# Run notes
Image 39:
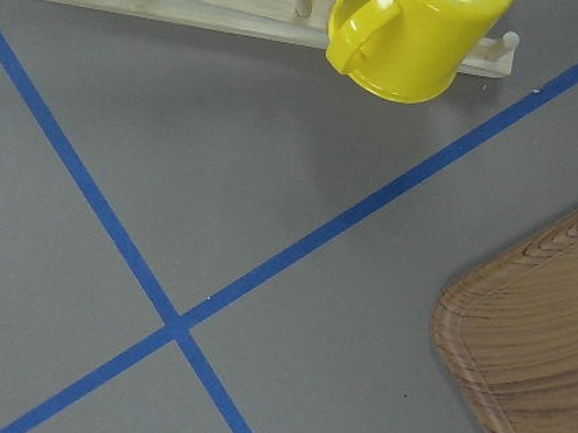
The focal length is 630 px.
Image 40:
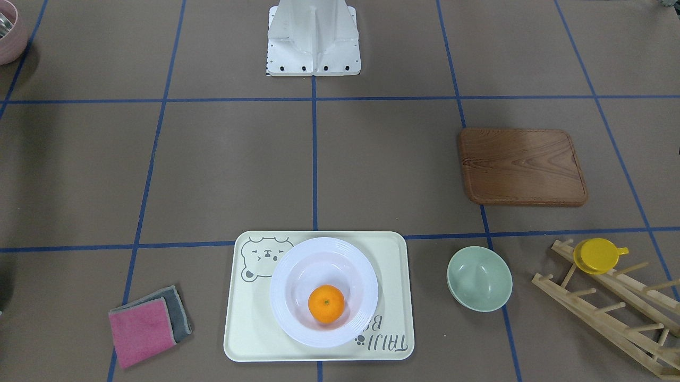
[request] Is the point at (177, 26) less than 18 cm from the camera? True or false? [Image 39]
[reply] False
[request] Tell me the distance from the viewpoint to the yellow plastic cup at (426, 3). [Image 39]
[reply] About 26.8 cm
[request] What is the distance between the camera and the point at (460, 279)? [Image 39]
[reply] About 38.4 cm
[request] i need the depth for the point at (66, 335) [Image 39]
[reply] About 40.0 cm
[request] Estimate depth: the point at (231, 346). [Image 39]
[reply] About 39.6 cm
